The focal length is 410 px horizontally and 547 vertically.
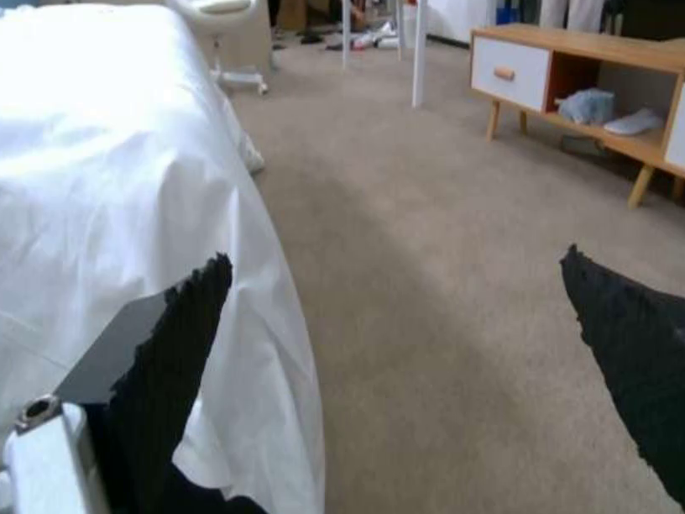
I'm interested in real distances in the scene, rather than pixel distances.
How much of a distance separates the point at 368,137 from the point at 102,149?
1913 mm

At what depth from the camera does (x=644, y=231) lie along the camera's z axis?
1283 millimetres

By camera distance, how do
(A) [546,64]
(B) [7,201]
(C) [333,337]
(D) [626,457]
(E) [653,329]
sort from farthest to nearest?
(A) [546,64] → (C) [333,337] → (D) [626,457] → (B) [7,201] → (E) [653,329]

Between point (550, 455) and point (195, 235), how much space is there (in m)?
0.704

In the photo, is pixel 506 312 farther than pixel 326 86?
No

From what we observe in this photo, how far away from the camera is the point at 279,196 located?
1685mm

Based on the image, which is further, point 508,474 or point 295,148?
point 295,148

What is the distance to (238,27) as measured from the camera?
3071mm

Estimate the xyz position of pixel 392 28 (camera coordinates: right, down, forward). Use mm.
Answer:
(537, -1836, 4392)

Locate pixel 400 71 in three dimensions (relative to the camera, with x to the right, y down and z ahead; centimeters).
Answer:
(47.6, -112.9, 333.0)

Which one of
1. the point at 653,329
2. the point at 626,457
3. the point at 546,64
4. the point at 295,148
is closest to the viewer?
the point at 653,329

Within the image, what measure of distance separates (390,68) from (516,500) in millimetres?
3174

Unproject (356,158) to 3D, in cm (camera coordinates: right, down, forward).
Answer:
(6.7, -35.1, 194.8)

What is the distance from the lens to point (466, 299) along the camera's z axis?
43.23 inches

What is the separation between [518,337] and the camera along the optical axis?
972 mm

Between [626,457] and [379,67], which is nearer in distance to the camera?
[626,457]

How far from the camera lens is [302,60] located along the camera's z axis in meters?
3.936

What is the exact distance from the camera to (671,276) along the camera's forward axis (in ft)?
3.614

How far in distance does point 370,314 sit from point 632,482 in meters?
0.618

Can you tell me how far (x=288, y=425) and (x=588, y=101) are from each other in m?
1.627

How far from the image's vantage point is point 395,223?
1442mm

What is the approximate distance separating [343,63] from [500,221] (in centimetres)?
263.7

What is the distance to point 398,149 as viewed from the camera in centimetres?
201.1
